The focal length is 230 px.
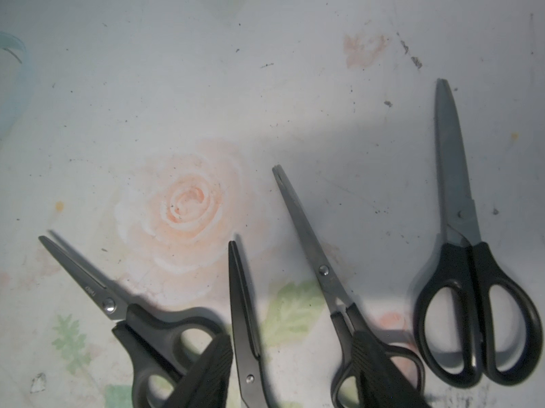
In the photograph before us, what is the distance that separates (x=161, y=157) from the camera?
16.1 centimetres

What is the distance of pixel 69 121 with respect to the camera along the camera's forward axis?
172mm

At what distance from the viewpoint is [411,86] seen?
15.0 cm

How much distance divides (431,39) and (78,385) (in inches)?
12.39

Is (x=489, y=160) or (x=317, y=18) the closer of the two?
(x=489, y=160)

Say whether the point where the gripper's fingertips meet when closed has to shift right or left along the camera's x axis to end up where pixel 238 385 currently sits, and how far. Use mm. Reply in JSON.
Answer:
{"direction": "left", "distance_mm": 26}

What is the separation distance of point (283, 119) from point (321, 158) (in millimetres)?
36

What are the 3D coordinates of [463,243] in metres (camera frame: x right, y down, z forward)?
(0.116, 0.022, 0.133)

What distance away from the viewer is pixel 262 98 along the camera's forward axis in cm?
15.9

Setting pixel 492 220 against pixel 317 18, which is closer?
pixel 492 220

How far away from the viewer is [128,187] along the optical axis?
0.162 meters

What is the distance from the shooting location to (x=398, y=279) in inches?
5.42

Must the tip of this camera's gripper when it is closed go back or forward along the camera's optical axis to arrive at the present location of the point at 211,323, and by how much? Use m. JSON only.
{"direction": "forward", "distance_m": 0.050}

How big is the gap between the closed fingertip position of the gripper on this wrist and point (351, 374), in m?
0.070

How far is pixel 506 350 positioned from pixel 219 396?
166 millimetres

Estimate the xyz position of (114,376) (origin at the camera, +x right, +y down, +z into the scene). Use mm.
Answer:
(-101, 103, 150)

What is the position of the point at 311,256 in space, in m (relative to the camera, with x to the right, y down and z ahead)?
(0.025, 0.031, 0.143)

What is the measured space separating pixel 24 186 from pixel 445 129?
0.943 ft

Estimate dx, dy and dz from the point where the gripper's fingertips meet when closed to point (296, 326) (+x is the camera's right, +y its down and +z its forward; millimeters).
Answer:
(10, 19, 47)

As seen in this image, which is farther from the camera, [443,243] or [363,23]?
[363,23]

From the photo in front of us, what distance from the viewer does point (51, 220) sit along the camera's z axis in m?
0.165

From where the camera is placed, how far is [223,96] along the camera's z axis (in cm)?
16.2

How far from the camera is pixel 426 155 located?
0.144 m

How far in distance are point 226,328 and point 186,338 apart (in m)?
0.026

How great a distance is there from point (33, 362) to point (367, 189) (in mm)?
242
